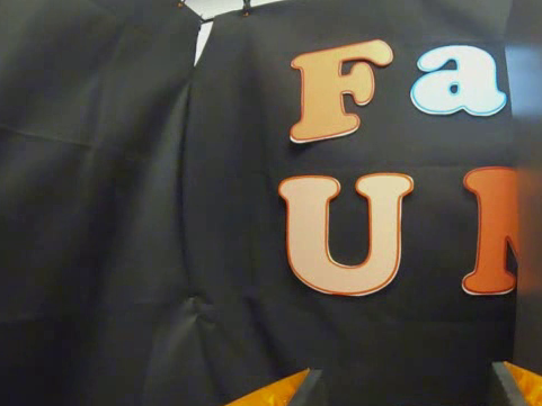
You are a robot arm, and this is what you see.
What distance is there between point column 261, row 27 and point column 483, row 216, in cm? Around 93.8 cm.
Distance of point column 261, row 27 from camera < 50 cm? No.
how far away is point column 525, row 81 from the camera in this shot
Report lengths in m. Around 0.466 m.
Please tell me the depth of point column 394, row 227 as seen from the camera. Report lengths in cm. Around 79.0 cm.
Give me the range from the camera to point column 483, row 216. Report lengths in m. Around 0.688 m.
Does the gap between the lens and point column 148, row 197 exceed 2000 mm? No.
